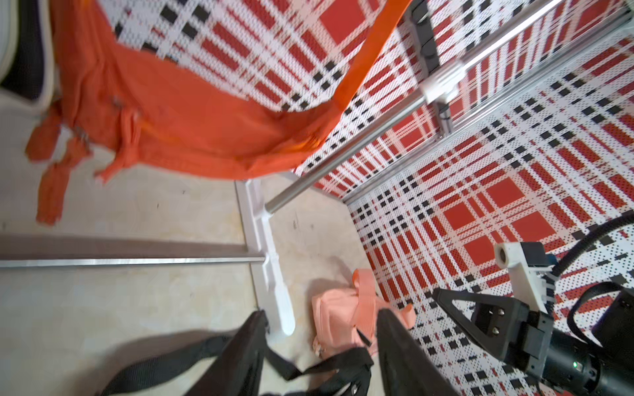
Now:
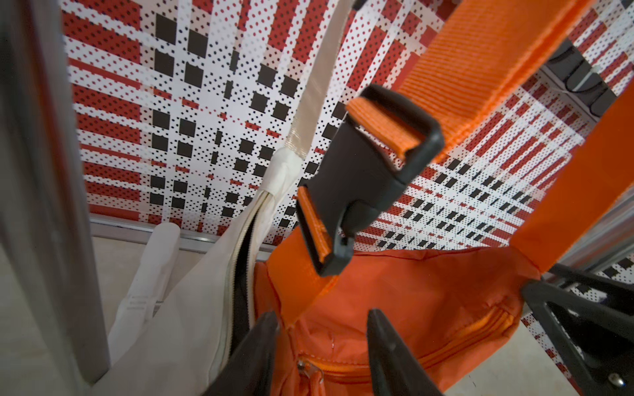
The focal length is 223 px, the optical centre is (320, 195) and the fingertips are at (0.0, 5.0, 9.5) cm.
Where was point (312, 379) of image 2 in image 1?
[124, 109]
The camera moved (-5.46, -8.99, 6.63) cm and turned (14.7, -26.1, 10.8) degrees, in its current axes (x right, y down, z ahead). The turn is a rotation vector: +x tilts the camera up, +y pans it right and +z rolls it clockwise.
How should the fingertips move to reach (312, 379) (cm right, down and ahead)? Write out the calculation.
Same point in image 1: (124, 109)
Lens distortion: small, but non-square pixels can throw off triangulation
Estimated depth ≈ 14.2 cm
Right of the camera ≈ -0.5 cm
Down from the camera ≈ 11.0 cm
Offset = (right, down, depth) − fingertips = (-0.5, 11.0, 14.2) − (0.0, 5.0, 9.5) = (-0.5, 6.0, 4.7) cm
Between the fingers? no
